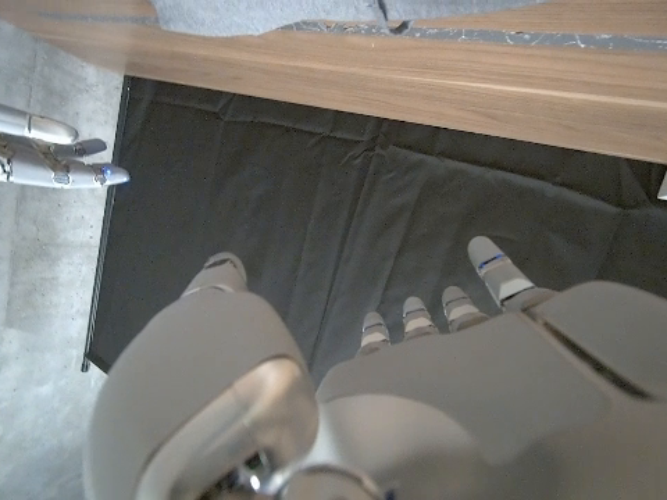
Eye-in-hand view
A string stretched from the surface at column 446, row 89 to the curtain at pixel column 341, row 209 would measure 271mm.
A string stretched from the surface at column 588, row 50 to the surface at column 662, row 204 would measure 314mm.
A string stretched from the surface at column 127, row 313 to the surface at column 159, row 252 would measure 210mm.
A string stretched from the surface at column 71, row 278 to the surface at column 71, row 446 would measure 605mm.
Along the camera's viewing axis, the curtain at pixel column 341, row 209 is 628mm out.
